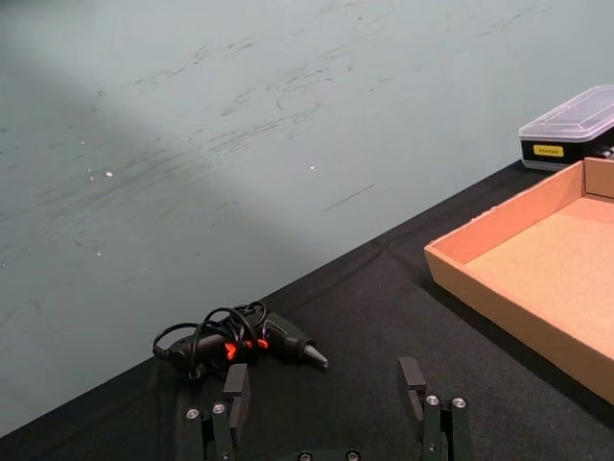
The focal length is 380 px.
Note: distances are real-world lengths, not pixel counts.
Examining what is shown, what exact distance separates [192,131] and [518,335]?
55.4cm

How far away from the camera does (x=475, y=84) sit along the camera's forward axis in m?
0.766

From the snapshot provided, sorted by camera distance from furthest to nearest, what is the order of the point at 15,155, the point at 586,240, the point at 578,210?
the point at 15,155 > the point at 578,210 > the point at 586,240

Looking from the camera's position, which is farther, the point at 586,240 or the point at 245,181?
the point at 245,181

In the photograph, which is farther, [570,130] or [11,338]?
[11,338]

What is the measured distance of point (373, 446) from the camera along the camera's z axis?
0.241 m

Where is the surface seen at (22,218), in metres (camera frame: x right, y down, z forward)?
(-0.454, -0.010, 0.594)

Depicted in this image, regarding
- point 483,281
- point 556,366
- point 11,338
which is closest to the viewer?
point 556,366

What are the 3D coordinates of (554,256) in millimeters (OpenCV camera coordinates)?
(217, 28, 330)

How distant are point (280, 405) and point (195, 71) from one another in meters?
0.523

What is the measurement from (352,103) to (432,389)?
1.821 ft

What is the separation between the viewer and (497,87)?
2.574ft

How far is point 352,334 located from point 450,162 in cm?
58.4

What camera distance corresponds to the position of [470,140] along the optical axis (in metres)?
0.805

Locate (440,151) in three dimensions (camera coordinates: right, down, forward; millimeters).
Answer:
(277, -154, 790)

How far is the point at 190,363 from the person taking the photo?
331 millimetres

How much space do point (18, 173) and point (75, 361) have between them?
34.8 centimetres

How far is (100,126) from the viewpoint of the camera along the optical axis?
58.9 cm

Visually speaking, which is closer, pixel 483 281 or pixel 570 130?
pixel 483 281

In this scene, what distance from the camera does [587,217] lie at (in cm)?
36.0

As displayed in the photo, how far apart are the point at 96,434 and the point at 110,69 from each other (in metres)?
0.497

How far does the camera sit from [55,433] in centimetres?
36.9

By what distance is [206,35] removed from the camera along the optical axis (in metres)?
0.596
